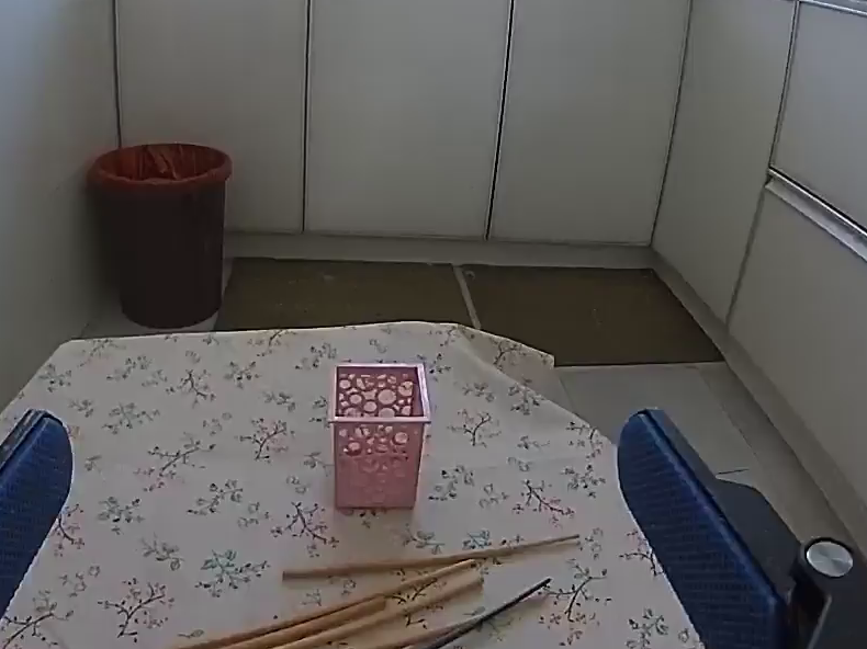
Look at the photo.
A gripper closing on the pink lattice utensil holder at 369,466 needs an opening of about 69 mm.
The 3D distance between the wooden chopstick at 503,550 and the pink lattice utensil holder at 369,466 comes to 130 mm.
Physically, the pink lattice utensil holder at 369,466 is about 123 mm in length.
